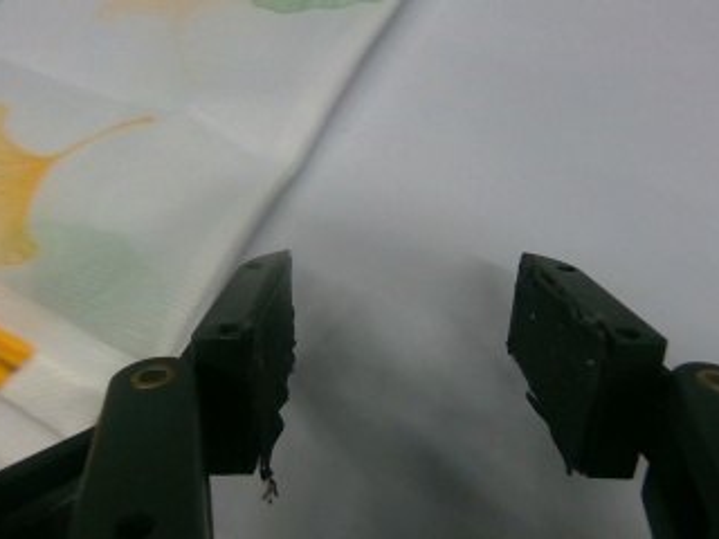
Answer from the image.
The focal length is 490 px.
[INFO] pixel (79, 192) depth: 13cm.
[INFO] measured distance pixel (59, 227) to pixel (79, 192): 1cm.
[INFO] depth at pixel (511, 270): 13cm.
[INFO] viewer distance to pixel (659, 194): 14cm.
